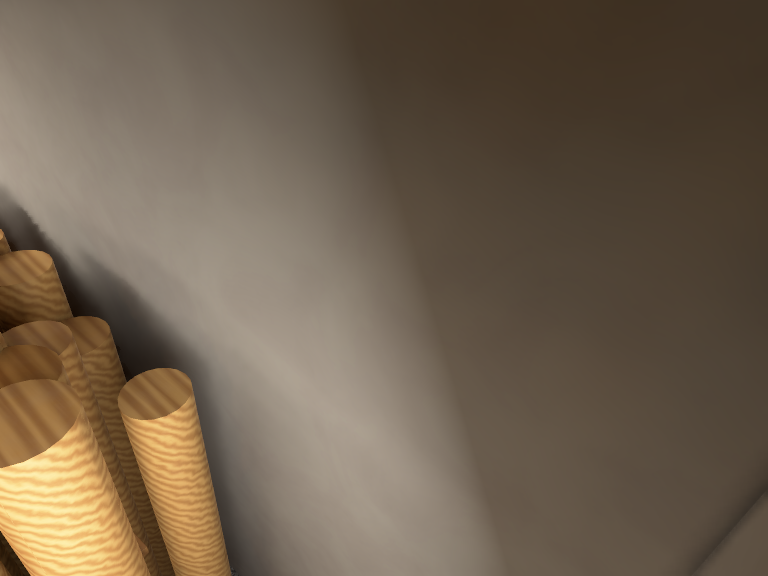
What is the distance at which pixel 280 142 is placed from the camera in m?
0.994

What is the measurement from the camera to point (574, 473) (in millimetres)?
903

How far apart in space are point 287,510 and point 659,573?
1.250m

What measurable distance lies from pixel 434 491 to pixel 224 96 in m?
0.968

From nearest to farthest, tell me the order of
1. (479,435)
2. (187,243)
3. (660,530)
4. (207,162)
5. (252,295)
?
1. (660,530)
2. (479,435)
3. (207,162)
4. (252,295)
5. (187,243)

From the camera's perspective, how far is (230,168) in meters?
1.130

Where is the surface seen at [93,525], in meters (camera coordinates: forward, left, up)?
(1.209, 0.678, -0.554)

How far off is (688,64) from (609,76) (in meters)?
0.080

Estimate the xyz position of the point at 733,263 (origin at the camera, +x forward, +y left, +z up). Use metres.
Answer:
(0.606, -0.408, 0.029)

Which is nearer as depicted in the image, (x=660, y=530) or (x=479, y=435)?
(x=660, y=530)

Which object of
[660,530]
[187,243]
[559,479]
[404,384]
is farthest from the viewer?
[187,243]

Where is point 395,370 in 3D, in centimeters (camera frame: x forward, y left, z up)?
(108.4, -2.4, -17.3)

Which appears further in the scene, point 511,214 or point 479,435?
point 479,435

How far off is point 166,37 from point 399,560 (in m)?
1.420

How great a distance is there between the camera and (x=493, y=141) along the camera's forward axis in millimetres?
724

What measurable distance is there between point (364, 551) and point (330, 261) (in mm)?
986

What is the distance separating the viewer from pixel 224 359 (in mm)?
1574

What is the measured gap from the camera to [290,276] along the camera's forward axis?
3.836 feet

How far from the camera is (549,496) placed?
96.6 centimetres

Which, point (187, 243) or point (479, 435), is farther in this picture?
point (187, 243)

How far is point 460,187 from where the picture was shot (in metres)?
0.790

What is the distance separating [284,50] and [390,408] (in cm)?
74.9

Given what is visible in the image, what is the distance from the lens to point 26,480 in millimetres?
1023
